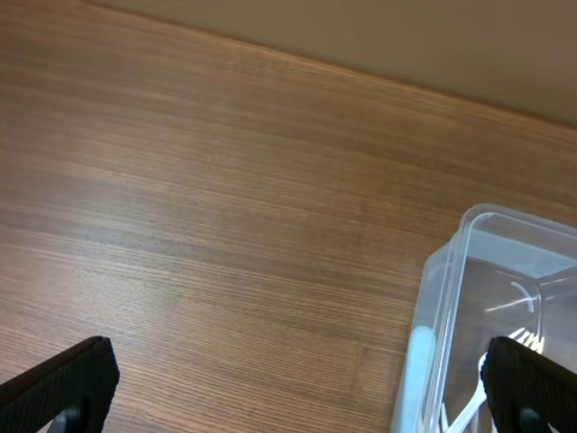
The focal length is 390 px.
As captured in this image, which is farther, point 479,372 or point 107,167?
point 107,167

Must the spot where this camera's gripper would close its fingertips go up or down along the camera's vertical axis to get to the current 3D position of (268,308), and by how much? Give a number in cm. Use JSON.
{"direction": "down", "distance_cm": 4.7}

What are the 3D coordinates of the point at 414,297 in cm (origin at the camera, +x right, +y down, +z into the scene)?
(11.5, 7.4, 35.0)

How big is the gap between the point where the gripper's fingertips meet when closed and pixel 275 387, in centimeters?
25.2

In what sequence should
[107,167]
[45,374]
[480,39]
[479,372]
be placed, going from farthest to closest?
[107,167] → [480,39] → [479,372] → [45,374]

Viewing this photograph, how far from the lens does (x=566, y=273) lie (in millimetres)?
317

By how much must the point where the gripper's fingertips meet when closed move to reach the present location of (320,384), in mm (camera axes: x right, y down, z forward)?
(24, 106, 229)

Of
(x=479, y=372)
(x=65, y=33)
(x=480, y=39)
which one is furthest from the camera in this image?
(x=65, y=33)

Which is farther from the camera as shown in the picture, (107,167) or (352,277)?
(107,167)

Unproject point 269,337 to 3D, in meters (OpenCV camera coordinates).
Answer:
(-0.016, 0.104, 0.336)

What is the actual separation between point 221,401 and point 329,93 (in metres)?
0.318

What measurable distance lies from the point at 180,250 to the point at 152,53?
22.8 centimetres

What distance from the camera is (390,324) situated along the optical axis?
34.2cm

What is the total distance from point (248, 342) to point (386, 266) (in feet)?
0.465

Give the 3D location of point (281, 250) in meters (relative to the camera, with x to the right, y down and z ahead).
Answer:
(-0.006, 0.032, 0.362)

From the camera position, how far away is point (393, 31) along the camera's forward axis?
0.372 metres

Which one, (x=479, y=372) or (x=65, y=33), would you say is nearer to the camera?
(x=479, y=372)

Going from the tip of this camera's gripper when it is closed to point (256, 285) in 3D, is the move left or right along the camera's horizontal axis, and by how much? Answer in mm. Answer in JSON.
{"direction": "left", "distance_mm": 31}

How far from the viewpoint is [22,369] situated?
32.2 cm

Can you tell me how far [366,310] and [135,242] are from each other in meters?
0.218

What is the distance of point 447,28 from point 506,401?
13.97 inches

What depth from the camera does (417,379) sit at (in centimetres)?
32.0

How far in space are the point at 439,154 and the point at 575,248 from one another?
0.525 ft

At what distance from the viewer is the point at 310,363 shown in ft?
1.079

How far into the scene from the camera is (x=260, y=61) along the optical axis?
433 millimetres

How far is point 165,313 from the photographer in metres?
0.340

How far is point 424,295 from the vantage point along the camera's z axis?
34.8 cm
